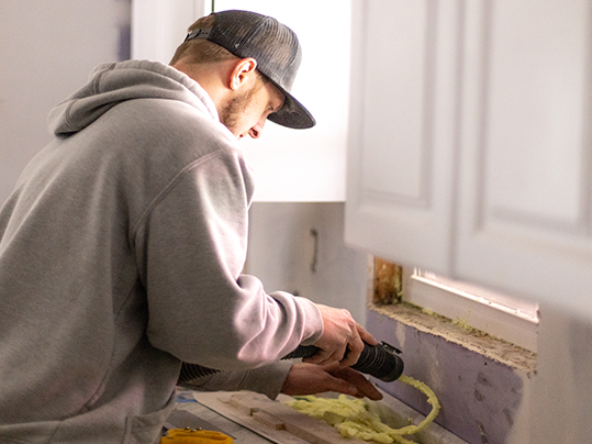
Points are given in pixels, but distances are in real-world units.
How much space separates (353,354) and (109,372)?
59cm

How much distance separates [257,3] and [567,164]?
1262 millimetres

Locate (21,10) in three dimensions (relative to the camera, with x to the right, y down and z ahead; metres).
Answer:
(-0.91, -0.70, 2.43)

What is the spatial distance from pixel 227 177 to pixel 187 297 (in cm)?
17

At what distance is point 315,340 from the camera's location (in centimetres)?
127

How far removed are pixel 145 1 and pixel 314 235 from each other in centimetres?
91

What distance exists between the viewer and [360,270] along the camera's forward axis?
6.68 ft

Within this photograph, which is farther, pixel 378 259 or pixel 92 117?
pixel 378 259

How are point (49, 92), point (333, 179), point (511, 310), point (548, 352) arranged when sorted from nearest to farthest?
point (548, 352) → point (511, 310) → point (333, 179) → point (49, 92)

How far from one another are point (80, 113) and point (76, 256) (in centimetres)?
23

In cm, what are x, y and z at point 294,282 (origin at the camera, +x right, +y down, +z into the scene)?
(0, 19, 238)

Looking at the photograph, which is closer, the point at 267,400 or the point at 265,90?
the point at 265,90

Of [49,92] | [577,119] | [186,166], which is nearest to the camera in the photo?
[577,119]

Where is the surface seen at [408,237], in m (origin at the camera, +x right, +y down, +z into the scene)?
(0.15, 0.02, 1.00)

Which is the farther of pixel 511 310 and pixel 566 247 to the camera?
pixel 511 310

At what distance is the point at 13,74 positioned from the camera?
2.44 metres

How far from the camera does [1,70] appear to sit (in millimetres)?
2424

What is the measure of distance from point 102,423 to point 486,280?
0.56 meters

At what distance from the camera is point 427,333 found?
5.73ft

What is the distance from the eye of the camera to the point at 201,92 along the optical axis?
1164mm

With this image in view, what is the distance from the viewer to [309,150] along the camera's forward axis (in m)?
1.93

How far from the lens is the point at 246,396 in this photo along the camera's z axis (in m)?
1.91

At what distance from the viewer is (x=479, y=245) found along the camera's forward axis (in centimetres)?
87
